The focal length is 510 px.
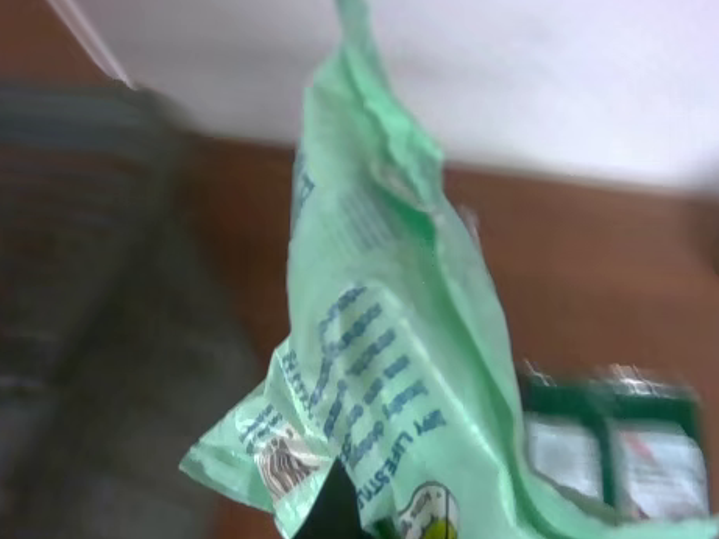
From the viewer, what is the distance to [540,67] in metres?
0.479

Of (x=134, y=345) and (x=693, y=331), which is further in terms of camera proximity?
(x=693, y=331)

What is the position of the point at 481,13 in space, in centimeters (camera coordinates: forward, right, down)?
(45.6, 11.3, -23.7)

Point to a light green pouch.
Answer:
(400,299)

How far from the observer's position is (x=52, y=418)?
262 millimetres

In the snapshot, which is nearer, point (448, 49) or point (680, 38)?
point (680, 38)

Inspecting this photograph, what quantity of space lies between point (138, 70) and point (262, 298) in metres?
0.357

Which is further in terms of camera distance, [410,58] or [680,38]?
[410,58]

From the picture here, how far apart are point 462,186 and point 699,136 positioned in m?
0.249

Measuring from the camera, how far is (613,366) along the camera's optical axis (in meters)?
0.424

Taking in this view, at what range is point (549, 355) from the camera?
441 mm

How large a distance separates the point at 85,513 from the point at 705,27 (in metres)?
0.566

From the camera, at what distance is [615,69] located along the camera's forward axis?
1.487 feet

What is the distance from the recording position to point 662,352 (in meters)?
0.423

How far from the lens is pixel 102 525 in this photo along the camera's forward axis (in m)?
0.301

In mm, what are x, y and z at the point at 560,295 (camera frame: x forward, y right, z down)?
(473, 195, 25)

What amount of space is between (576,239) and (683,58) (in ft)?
0.626

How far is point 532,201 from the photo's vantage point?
54.2 cm
